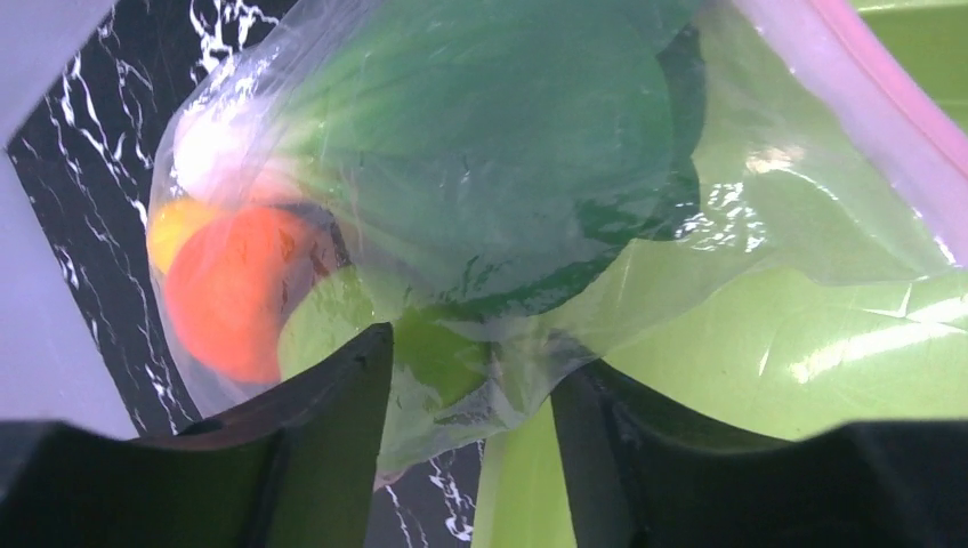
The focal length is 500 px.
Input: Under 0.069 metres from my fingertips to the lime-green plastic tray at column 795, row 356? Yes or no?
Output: No.
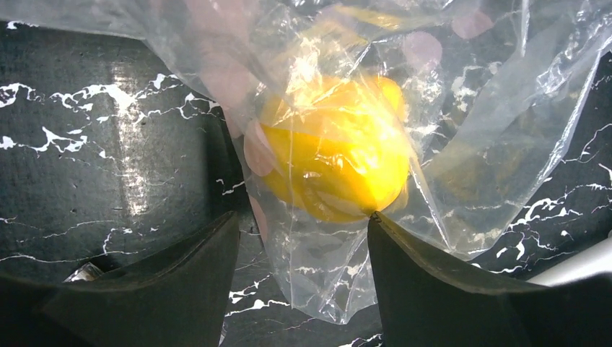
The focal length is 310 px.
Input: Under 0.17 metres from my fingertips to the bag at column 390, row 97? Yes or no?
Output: Yes.
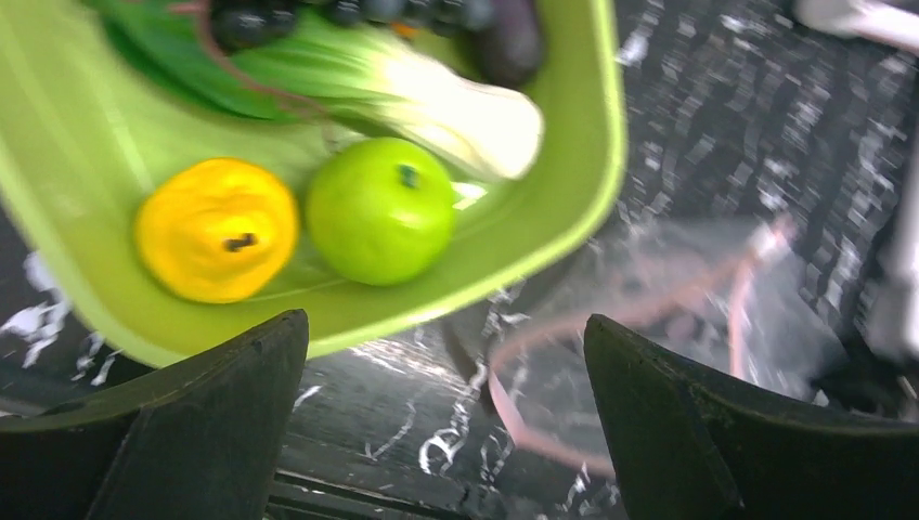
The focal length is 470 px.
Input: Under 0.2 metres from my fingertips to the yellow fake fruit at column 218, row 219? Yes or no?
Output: Yes.
